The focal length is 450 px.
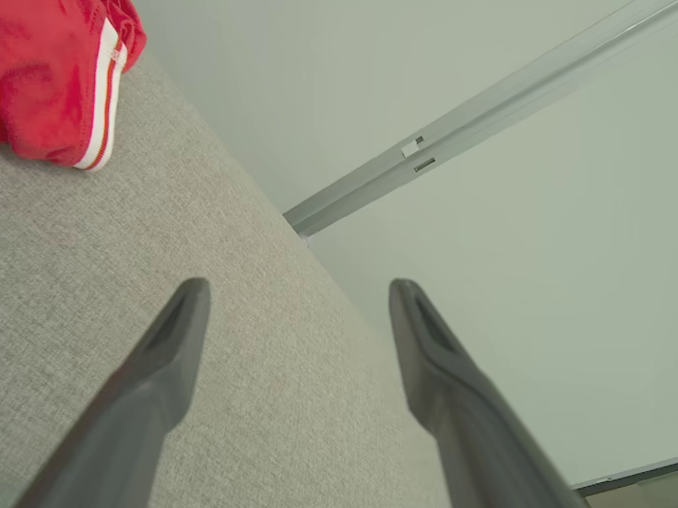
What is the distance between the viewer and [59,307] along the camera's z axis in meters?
0.168

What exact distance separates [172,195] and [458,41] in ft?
1.530

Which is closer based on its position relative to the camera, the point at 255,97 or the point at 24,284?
the point at 24,284

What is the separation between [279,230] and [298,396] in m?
0.159

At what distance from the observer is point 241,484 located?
0.212 metres

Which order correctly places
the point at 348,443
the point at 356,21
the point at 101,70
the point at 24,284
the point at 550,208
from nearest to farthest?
the point at 24,284, the point at 101,70, the point at 348,443, the point at 356,21, the point at 550,208

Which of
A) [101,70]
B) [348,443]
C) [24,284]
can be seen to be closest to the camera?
[24,284]

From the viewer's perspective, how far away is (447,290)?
83.5 cm

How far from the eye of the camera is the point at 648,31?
577 millimetres

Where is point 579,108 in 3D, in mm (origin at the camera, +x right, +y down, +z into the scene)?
(320, -195, 646)

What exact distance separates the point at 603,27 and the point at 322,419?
57.2cm

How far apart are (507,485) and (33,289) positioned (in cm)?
17.2

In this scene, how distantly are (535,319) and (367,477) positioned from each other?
627 millimetres

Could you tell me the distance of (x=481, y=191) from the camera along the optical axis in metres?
0.723

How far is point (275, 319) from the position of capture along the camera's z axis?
0.309 meters

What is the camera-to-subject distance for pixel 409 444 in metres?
0.418

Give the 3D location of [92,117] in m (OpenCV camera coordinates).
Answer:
(-0.109, -0.061, 0.191)

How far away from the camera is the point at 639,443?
99.8 centimetres

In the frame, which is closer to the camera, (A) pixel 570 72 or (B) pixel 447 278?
(A) pixel 570 72

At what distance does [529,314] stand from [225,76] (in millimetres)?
653

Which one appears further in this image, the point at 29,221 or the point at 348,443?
the point at 348,443

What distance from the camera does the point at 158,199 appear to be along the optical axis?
256 millimetres

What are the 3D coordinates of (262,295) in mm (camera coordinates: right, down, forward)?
(-53, 29, 309)
